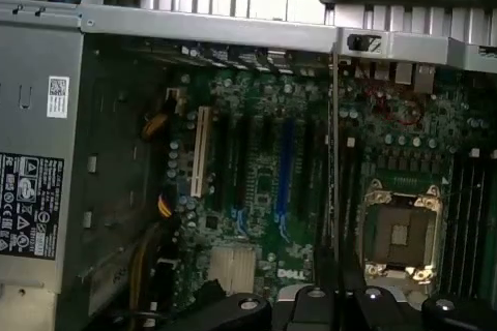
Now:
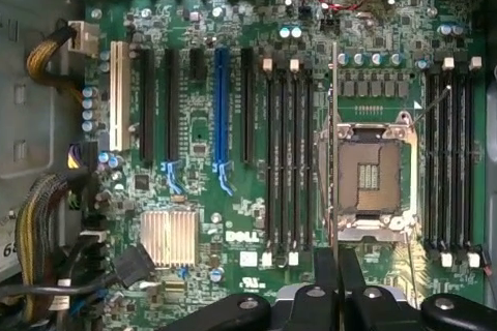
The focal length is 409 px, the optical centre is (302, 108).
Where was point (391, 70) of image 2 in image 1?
[427, 151]
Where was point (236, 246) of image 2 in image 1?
[286, 282]
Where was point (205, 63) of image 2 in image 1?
[274, 130]
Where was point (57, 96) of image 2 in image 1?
[151, 149]
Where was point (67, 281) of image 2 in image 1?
[154, 304]
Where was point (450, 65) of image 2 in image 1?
[476, 155]
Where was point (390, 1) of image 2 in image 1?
[433, 96]
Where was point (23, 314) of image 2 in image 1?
[124, 330]
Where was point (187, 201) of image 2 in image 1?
[249, 241]
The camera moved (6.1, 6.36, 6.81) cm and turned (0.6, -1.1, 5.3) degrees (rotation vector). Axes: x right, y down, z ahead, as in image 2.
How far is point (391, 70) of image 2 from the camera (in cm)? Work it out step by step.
Same point in image 1: (427, 151)
Lens distortion: small
Without the rotation = (427, 151) rotated by (-0.6, 1.1, -5.3) degrees = (439, 143)
Parallax in y = 143 - 70 = 73 px
Pixels from centre = 143 - 108 = 35 px
Depth = (focal length * move down - pixels from centre * move ahead) / parallax = (409 * 6.36 - 35 * 6.81) / 73 = (2601.24 - 238.35) / 73 = 2362.89 / 73 = 32.4 cm
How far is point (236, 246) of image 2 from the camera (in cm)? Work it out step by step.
Same point in image 1: (286, 282)
Lens distortion: small
Without the rotation = (286, 282) rotated by (-0.6, 1.1, -5.3) degrees = (310, 287)
Parallax in x = 310 - 236 = 74 px
Pixels from centre = 310 - 302 = 8 px
Depth = (focal length * move right - pixels from centre * move ahead) / parallax = (409 * 6.1 - 8 * 6.81) / 74 = (2494.9 - 54.48) / 74 = 2440.42 / 74 = 33.0 cm
